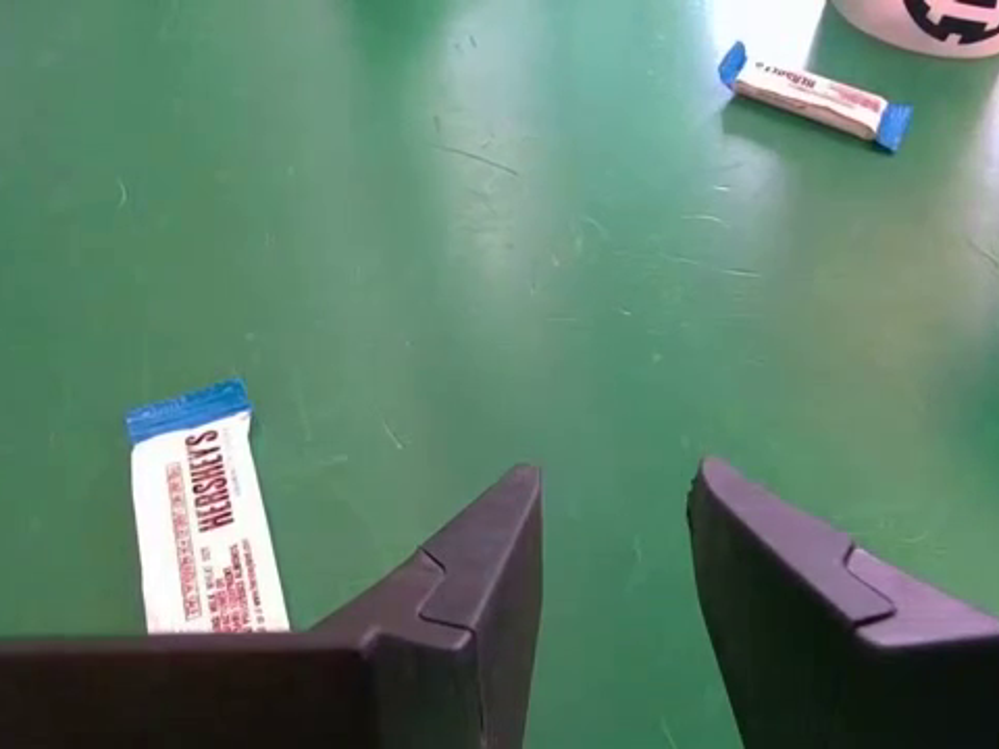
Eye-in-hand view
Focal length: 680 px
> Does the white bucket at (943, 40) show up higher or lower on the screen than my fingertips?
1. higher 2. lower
1. higher
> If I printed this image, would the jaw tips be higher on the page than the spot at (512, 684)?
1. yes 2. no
1. yes
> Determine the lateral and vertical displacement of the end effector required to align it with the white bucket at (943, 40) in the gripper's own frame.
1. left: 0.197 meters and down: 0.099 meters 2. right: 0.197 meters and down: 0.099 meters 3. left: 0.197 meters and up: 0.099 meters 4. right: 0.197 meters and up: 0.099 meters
4. right: 0.197 meters and up: 0.099 meters
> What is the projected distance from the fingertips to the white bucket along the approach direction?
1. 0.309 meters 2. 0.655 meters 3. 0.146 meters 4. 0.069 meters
1. 0.309 meters
